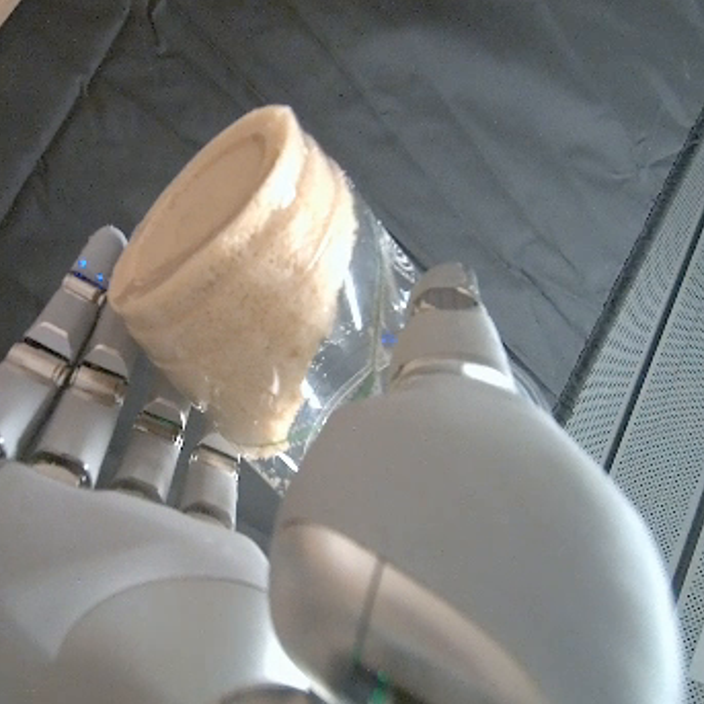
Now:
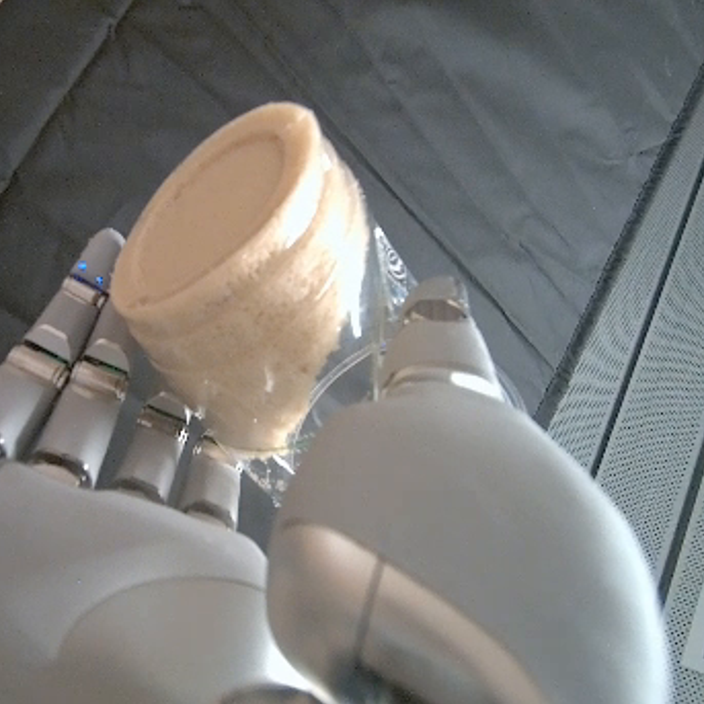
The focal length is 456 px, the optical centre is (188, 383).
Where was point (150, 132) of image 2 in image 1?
[128, 190]
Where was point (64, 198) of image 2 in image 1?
[41, 266]
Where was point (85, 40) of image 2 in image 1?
[56, 100]
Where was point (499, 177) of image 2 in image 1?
[499, 203]
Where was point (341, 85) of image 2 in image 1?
[328, 122]
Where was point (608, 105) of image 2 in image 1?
[619, 116]
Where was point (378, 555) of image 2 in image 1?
on the gripper
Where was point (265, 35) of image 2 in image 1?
[247, 77]
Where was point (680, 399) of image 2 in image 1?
[696, 401]
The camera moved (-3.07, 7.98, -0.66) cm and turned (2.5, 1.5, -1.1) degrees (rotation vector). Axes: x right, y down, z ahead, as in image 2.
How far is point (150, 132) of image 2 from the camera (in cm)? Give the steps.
In image 1: (128, 190)
Lens distortion: small, but non-square pixels can throw off triangulation
Estimated depth ≈ 47.5 cm
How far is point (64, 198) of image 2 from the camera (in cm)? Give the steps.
In image 1: (41, 266)
Lens distortion: small, but non-square pixels can throw off triangulation
Estimated depth ≈ 44.8 cm
